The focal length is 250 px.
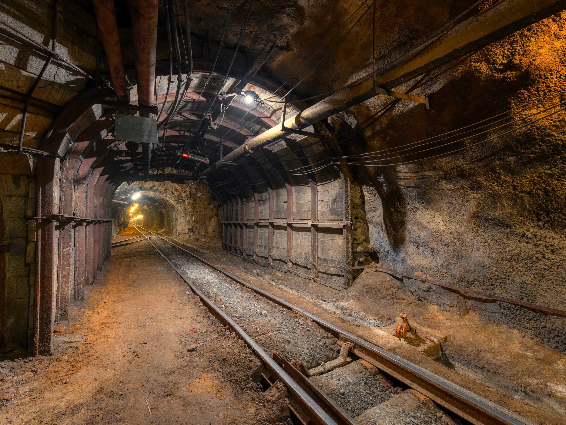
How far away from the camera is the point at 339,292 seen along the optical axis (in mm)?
7556

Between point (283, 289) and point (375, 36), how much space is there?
7.22 metres

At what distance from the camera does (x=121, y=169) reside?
12.0 meters

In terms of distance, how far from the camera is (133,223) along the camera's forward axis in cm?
5062

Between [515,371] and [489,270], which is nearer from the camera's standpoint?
[515,371]

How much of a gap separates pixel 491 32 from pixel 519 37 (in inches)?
43.4

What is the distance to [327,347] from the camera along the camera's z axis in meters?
4.31

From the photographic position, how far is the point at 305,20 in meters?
5.75

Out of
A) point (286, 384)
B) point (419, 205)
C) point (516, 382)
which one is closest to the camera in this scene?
point (286, 384)

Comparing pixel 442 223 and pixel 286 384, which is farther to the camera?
pixel 442 223

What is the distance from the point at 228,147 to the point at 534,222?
33.4ft

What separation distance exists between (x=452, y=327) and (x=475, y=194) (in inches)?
107

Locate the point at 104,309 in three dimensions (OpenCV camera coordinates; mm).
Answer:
(-4619, 2500, 6286)

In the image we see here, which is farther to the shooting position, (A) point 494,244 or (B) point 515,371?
(A) point 494,244

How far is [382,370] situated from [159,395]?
3.06 metres

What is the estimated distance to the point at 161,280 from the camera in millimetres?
9114

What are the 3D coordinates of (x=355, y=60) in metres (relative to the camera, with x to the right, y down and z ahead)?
(1.72, -3.67, 6.07)

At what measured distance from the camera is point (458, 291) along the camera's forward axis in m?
5.40

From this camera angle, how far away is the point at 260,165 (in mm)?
10833

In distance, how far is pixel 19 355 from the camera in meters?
3.86

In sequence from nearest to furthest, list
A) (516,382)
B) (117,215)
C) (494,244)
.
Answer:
(516,382), (494,244), (117,215)

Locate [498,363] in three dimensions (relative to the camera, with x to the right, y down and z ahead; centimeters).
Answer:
(355, 250, 424)

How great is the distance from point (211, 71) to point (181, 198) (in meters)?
19.6
